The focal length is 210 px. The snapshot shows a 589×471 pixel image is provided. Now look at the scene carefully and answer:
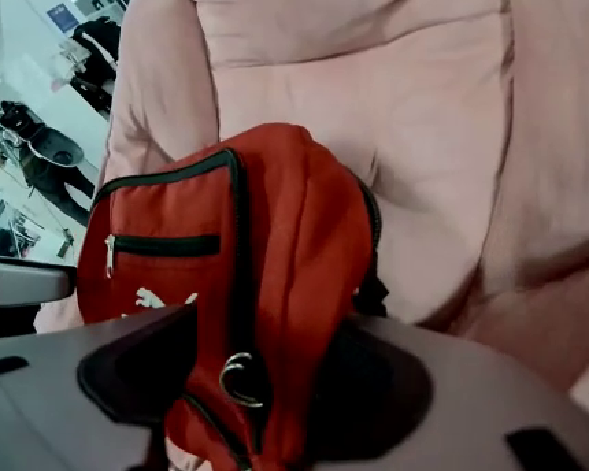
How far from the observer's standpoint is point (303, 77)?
7.03 inches

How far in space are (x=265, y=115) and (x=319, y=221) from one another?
0.18 meters

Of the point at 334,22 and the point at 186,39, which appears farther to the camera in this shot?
the point at 186,39

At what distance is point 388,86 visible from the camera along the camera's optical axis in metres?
0.14

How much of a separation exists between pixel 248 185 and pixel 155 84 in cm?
25.4

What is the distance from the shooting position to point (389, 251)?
0.18 meters

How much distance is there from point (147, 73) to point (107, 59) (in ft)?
8.95

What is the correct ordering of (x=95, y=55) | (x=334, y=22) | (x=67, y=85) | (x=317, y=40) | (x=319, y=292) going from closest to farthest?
(x=319, y=292)
(x=334, y=22)
(x=317, y=40)
(x=67, y=85)
(x=95, y=55)

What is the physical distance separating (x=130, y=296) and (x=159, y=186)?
105 mm

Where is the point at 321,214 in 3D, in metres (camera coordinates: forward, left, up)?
(0.097, -0.013, 0.010)

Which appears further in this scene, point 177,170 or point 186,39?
point 186,39

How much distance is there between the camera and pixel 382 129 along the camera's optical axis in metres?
0.16

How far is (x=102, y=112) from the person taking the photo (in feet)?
4.58

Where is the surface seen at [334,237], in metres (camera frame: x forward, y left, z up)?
(0.094, -0.018, -0.001)

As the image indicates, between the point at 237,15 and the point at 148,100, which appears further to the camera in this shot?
the point at 148,100

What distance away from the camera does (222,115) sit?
24.7 centimetres

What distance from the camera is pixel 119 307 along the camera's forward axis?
146 mm

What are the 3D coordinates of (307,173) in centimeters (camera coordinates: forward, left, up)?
(10.2, -0.7, 3.1)

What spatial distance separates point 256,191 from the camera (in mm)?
112

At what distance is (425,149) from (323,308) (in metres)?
0.14

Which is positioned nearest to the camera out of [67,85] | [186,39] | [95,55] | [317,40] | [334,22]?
[334,22]

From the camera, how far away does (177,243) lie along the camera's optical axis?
0.466ft

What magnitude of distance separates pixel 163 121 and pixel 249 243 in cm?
25.6
